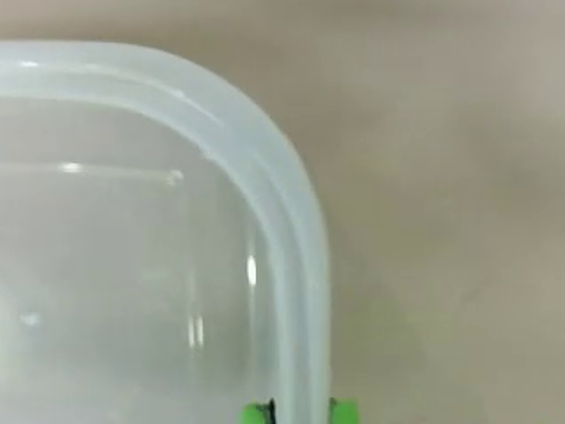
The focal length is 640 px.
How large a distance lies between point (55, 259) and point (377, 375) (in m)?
0.116

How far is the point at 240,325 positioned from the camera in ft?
0.685

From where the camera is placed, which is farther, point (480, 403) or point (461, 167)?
point (480, 403)

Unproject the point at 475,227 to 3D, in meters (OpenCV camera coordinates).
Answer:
(0.059, 0.004, 0.193)

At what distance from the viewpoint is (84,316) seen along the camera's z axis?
0.213 m

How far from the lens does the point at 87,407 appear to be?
22.6 cm

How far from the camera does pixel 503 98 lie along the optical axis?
17.9 centimetres

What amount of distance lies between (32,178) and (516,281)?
0.520 ft

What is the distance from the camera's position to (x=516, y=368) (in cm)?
20.8

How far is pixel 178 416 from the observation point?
224 mm

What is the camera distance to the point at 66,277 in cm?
20.9

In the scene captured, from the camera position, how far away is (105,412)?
22.7 cm

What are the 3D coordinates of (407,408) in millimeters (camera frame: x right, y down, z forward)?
(44, 69, 218)

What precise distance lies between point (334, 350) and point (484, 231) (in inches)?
2.50

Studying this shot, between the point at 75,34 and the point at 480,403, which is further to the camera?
the point at 480,403

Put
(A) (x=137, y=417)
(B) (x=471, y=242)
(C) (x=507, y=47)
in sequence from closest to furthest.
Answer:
1. (C) (x=507, y=47)
2. (B) (x=471, y=242)
3. (A) (x=137, y=417)

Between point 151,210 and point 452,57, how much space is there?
0.331 ft

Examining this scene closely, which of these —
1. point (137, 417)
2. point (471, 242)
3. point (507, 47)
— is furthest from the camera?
point (137, 417)

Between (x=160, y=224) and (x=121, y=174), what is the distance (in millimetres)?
20

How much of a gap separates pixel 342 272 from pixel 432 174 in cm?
4.2

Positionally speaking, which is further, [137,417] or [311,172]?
[137,417]

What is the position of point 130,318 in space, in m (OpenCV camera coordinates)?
(-0.051, 0.035, 0.212)

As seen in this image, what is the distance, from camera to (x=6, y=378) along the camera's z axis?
0.739 ft
